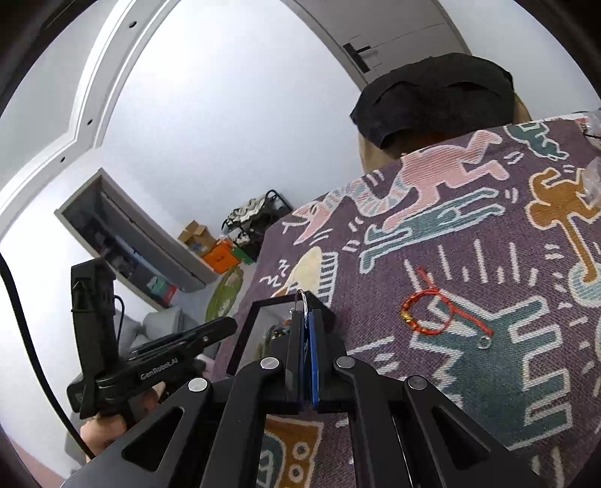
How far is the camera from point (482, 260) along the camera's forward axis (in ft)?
0.655

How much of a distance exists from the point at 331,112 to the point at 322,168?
0.458 m

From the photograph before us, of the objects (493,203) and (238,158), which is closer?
(493,203)

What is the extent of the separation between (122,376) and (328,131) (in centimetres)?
169.8

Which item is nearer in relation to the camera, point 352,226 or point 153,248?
point 352,226

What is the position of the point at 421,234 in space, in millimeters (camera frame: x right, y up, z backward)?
(159, 33, -284)

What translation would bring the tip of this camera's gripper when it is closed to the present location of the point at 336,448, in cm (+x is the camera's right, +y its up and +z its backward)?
(3.0, -14.8, -3.9)

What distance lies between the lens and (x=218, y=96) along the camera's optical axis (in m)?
1.337

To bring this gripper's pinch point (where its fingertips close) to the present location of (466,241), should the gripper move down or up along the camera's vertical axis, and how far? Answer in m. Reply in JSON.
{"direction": "up", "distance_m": 0.057}

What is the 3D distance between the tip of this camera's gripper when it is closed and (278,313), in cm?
20.2

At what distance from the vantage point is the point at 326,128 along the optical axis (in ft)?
4.743

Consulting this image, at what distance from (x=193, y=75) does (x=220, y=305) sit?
2138mm

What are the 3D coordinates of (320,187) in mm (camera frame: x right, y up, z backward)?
(131, 578, -1823)

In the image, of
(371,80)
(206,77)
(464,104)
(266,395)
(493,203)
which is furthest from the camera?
(206,77)

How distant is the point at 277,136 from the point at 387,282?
161.4 cm

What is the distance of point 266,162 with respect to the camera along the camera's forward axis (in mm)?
1724

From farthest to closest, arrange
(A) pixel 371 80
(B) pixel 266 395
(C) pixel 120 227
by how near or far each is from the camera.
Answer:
(C) pixel 120 227 > (A) pixel 371 80 > (B) pixel 266 395

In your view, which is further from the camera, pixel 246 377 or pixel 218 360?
pixel 218 360

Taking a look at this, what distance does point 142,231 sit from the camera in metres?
2.276

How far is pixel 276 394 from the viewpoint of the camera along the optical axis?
0.069m

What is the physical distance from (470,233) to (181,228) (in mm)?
2826

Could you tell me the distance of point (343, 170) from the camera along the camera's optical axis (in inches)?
65.96

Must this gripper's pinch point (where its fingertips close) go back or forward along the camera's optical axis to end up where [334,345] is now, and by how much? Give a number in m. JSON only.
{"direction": "back", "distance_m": 0.033}

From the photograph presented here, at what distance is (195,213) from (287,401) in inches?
100.07

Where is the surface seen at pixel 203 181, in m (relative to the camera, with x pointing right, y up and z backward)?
(-0.943, 0.721, -1.950)

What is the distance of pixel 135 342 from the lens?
1.431 m

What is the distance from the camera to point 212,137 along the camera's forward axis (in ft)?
5.270
